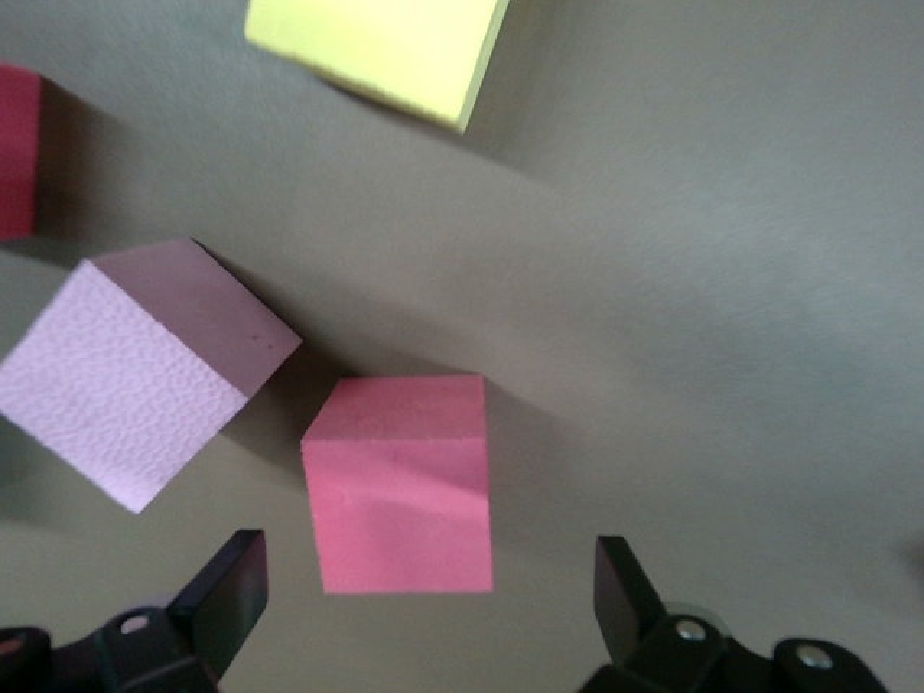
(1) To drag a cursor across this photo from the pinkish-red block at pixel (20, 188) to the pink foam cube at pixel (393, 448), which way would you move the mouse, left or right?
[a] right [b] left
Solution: a
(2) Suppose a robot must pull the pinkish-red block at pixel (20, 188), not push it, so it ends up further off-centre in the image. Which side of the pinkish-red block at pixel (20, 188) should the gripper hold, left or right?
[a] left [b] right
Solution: a
